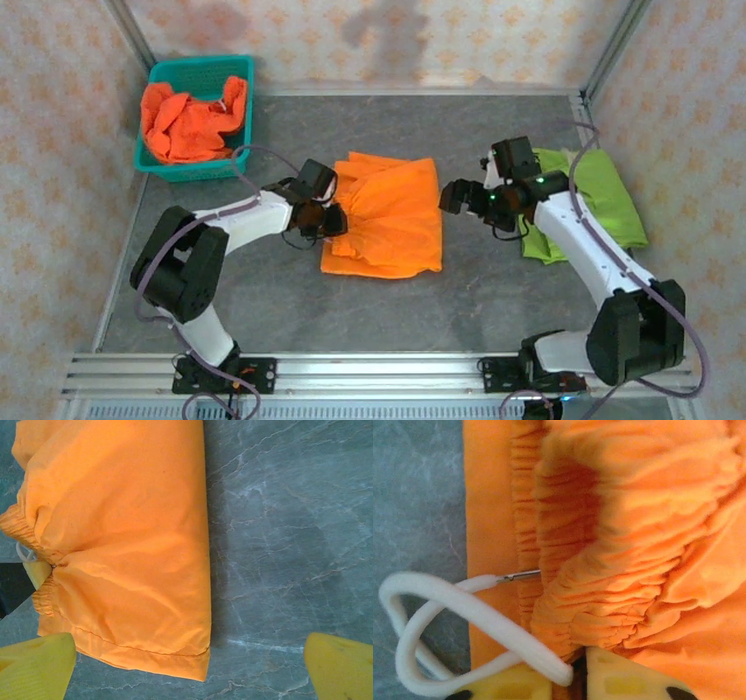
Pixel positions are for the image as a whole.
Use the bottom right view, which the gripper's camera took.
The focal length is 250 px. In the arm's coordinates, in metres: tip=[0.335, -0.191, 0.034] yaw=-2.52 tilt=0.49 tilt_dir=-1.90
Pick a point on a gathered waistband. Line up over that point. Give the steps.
Gathered waistband: at (575, 606)
Going straight down, the gripper lands at: (568, 660)
Gap right in the picture ≈ 0.000 m
Gap up in the picture ≈ 0.023 m
Picture right, in the arm's axes = (cos(yaw), sin(yaw)) = (cos(-2.52), sin(-2.52)) = (-0.813, -0.582)
Picture up, in the arm's axes = (-sin(yaw), cos(yaw)) = (0.582, -0.813)
Move = gap right · picture right + gap up · picture up = 0.000 · (-0.813, -0.582) + 0.023 · (0.582, -0.813) = (0.013, -0.019) m
Target = tip + move = (0.335, -0.191) + (0.013, -0.019) = (0.348, -0.210) m
Length of the move = √(0.013² + (-0.019)²) = 0.023 m
Lined up to begin with (within 0.02 m)? 0.023 ≥ 0.02, so no
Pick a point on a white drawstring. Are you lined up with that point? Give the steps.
White drawstring: at (462, 606)
Going straight down, the gripper lands at: (568, 660)
Gap right in the picture ≈ -0.036 m
Gap up in the picture ≈ 0.026 m
Picture right, in the arm's axes = (cos(yaw), sin(yaw)) = (cos(-2.52), sin(-2.52)) = (-0.813, -0.582)
Picture up, in the arm's axes = (-sin(yaw), cos(yaw)) = (0.582, -0.813)
Move = gap right · picture right + gap up · picture up = -0.036 · (-0.813, -0.582) + 0.026 · (0.582, -0.813) = (0.044, 0.000) m
Target = tip + move = (0.335, -0.191) + (0.044, 0.000) = (0.379, -0.191) m
Length of the move = √(0.044² + 0.000²) = 0.044 m
Lined up (within 0.02 m)? 0.044 ≥ 0.02, so no
